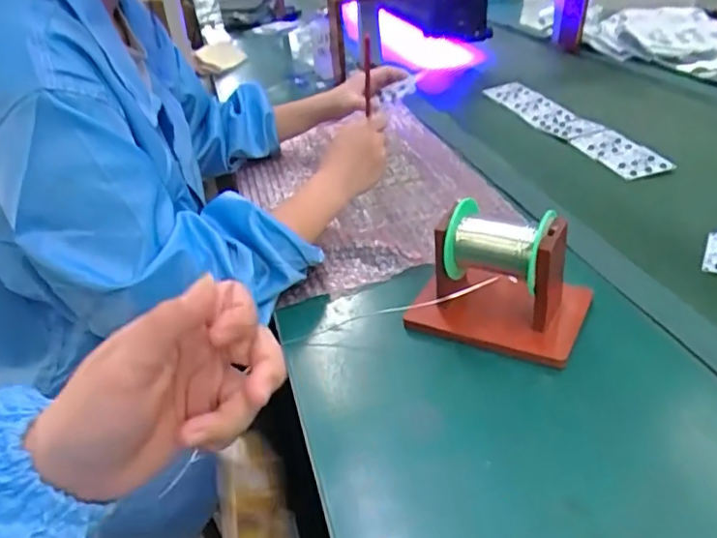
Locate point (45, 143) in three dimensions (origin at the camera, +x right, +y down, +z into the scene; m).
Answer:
(-0.250, -0.100, 0.477)

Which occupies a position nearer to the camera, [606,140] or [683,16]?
[606,140]

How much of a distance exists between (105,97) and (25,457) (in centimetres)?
32.9

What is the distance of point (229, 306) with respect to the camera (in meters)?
0.291

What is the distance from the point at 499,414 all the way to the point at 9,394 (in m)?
0.304

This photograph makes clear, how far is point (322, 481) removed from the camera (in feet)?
1.296

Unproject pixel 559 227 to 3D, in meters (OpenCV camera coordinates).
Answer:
(0.156, -0.032, 0.461)

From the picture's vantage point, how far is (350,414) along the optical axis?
0.444 metres

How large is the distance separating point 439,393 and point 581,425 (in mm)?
101

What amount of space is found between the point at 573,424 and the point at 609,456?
31mm

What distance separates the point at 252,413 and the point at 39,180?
12.42 inches

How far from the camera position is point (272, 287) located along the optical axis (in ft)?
1.834

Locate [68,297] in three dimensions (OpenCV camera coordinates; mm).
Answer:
(-264, 26, 542)

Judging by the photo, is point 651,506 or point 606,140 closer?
point 651,506

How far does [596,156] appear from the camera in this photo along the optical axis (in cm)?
79.2

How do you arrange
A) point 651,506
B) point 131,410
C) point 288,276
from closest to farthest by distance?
point 131,410, point 651,506, point 288,276

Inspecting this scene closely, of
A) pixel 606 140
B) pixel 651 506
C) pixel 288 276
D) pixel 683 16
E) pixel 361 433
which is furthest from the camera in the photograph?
pixel 683 16

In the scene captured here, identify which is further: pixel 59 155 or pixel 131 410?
pixel 59 155

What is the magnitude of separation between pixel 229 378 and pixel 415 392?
0.185 metres

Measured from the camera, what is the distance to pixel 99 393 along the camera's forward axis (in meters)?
0.259

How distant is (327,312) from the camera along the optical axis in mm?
552

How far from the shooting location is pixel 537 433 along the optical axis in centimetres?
40.6

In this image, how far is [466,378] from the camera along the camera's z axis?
0.454 m
